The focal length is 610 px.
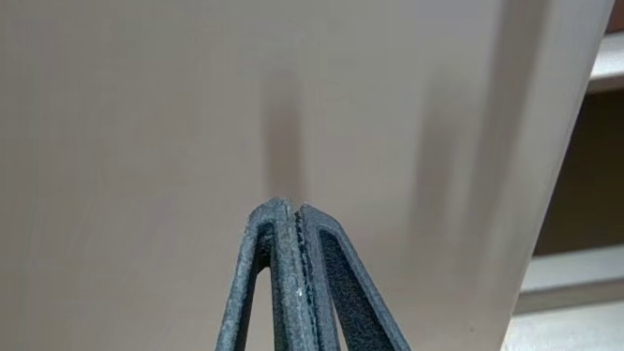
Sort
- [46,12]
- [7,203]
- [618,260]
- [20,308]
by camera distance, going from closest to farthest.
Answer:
1. [46,12]
2. [7,203]
3. [20,308]
4. [618,260]

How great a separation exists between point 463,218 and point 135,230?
0.294 meters

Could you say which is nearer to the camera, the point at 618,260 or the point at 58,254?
the point at 58,254

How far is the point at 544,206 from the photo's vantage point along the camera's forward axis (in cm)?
58.2

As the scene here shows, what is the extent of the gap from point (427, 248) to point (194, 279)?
8.82 inches

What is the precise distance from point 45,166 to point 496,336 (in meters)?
0.547

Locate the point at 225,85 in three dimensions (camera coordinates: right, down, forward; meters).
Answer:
(-0.061, -0.062, 0.430)

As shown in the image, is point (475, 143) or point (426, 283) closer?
point (475, 143)

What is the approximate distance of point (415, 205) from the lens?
0.551 meters

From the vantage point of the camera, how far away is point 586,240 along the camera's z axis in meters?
0.892

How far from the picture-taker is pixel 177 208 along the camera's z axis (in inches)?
19.67

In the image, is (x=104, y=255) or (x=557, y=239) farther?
(x=557, y=239)

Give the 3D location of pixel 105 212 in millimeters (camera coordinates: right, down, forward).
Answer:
(-170, 29, 488)

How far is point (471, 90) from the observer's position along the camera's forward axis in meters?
0.473

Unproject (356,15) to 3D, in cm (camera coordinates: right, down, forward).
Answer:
(2.7, -10.2, 41.3)

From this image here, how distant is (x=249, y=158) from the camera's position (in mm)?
479

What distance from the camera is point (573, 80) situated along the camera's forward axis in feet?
1.588

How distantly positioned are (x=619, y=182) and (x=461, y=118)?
578 mm

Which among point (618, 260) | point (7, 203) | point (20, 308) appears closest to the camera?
point (7, 203)

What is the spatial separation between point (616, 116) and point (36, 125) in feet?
3.009

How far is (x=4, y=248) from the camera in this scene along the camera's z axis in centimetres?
49.5

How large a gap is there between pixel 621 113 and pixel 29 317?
3.061 feet

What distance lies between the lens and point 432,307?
67.3 centimetres
